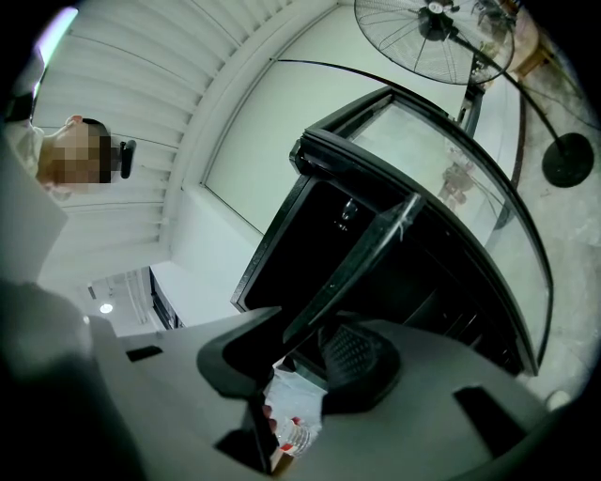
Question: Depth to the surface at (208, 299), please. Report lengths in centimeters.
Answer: 141.4

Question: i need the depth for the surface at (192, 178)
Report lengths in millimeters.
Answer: 1372

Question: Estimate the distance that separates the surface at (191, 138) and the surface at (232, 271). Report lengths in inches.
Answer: 60.5

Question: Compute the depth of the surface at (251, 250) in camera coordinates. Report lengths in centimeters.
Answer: 106.0

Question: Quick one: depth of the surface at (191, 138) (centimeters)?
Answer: 114.9

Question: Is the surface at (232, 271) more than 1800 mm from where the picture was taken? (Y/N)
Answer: N

